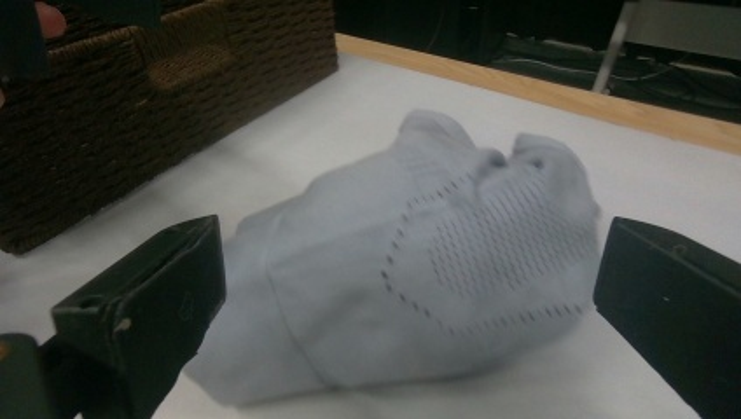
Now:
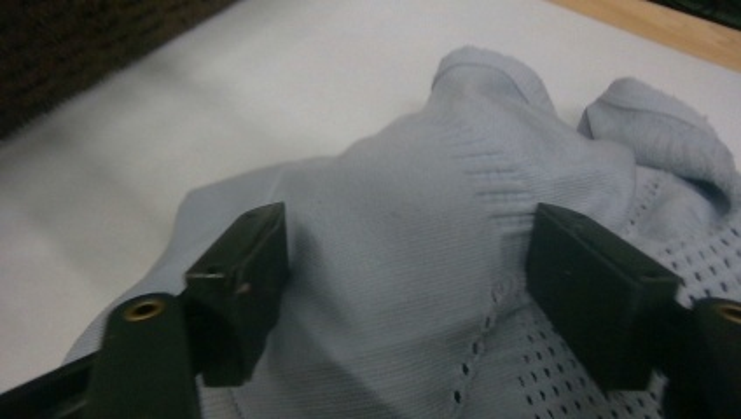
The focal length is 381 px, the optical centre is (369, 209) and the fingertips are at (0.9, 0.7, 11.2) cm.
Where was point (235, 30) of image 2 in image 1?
[274, 124]
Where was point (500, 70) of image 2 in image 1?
[433, 120]
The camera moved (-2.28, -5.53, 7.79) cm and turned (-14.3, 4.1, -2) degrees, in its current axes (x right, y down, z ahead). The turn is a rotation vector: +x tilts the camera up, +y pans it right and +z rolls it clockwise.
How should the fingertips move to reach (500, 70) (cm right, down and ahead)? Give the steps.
Match in image 1: (433, 120)
Lens distortion: small
With the camera's turn undone = (433, 120) rotated by (14.3, -4.1, 2) degrees = (415, 15)
Disparity in x = 415 - 500 = -85 px
Pixels from centre = 415 - 369 = 46 px
Depth = (focal length * move right - pixels from centre * move ahead) / disparity = (381 * (-2.28) - 46 * 7.79) / (-85) = (-868.68 - 358.34) / (-85) = -1227.02 / (-85) = 14.4 cm
Right of the camera = (x - centre x) * depth / focal length = (500 - 369) * 14.4 / 381 = 5.0 cm
Down from the camera = (y - centre y) * depth / focal length = (70 - 209) * 14.4 / 381 = -5.3 cm
Offset = (right, down, depth) - fingertips = (5.0, -5.3, 14.4) - (0.9, 0.7, 11.2) = (4.1, -6.0, 3.2) cm
Would the fingertips close on that exact spot? no
